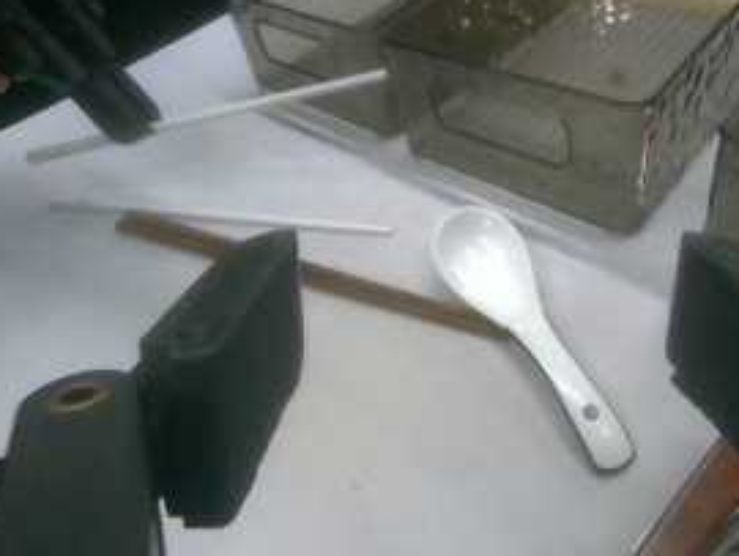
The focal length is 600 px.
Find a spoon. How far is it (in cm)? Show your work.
Pixel: (477, 247)
Edge pixels: (449, 217), (632, 442)
Size in the image = sqrt((632 - 449)^2 + (442 - 217)^2) = 290 px
True size ≈ 12.8 cm
Depth = focal length * true size / size in the image = 600 * 12.8 / 290 = 26.5 cm
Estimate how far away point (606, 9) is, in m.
0.460
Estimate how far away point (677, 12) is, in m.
0.442
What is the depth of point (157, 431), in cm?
6.4
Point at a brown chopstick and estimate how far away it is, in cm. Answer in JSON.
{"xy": [140, 223], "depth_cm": 35.3}
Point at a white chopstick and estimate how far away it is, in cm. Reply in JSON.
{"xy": [362, 80], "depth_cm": 35.5}
